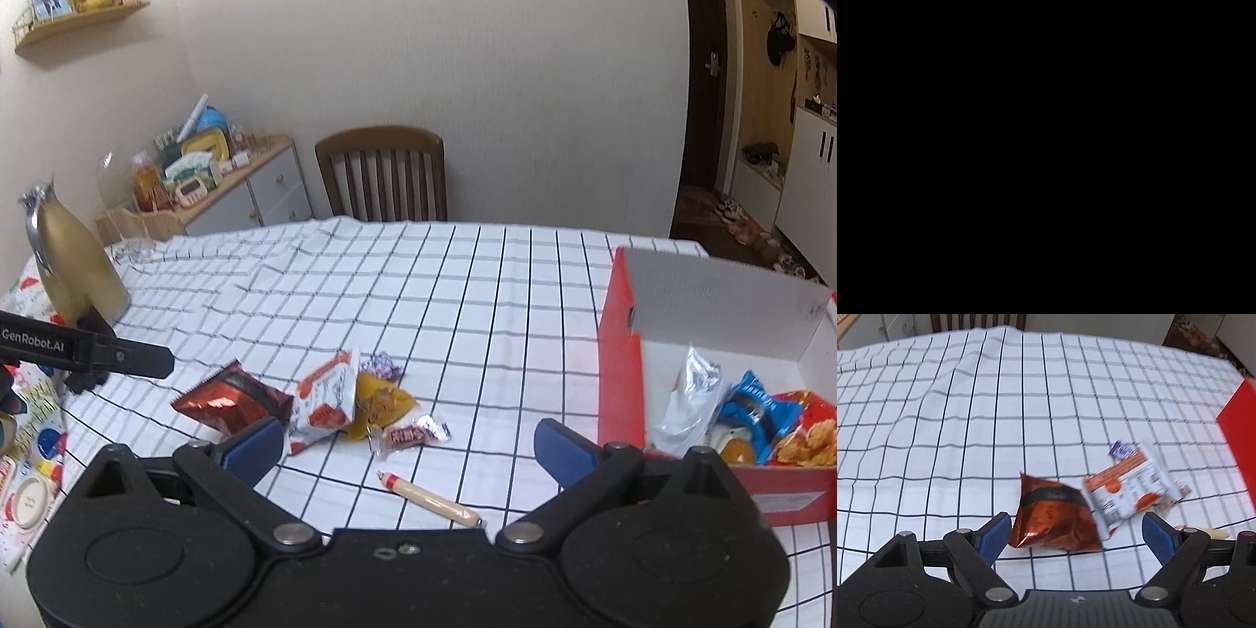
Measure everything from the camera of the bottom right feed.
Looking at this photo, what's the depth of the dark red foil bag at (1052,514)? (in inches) About 8.4 inches
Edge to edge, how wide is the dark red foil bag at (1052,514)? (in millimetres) About 71 millimetres
